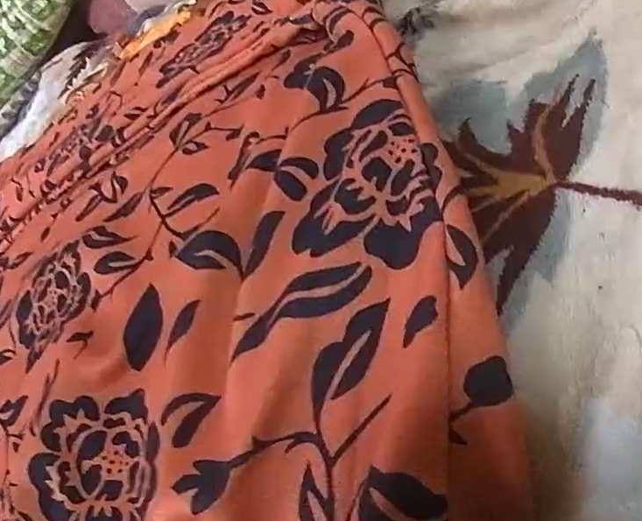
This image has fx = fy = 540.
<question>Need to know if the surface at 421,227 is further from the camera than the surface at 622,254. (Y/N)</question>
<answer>Y.</answer>
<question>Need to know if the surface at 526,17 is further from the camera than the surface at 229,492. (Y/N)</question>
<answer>Y.</answer>
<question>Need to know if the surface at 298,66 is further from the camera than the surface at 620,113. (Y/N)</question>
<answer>Y.</answer>
